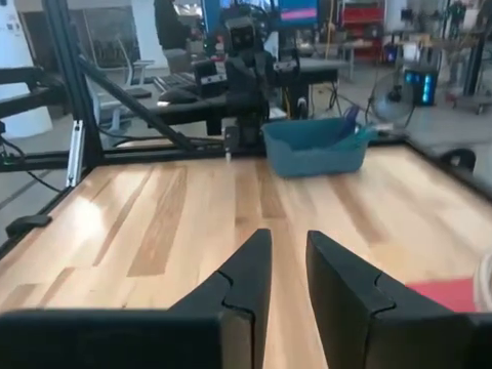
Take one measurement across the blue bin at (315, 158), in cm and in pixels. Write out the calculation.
Real size: about 18.9 cm
Edges: (267, 150), (367, 144)
Size in the image = sqrt((367 - 267)^2 + (150 - 144)^2) = 100 px
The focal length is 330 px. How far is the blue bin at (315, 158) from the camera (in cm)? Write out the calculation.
Distance from the camera = focal length * real size / size in the image = 330 * 18.9 / 100 = 62.4 cm
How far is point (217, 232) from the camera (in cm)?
48.3
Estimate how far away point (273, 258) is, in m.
0.42
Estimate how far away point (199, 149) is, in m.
0.76
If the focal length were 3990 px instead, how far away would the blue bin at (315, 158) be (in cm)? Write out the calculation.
Distance from the camera = focal length * real size / size in the image = 3990 * 18.9 / 100 = 754.1 cm
